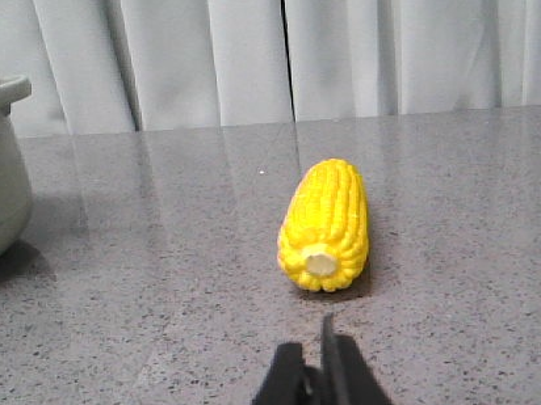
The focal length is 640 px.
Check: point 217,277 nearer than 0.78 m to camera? yes
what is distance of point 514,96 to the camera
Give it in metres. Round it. 0.74 m
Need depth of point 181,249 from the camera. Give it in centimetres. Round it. 45 cm
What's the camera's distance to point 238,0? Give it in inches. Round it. 29 in
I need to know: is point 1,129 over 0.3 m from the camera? yes
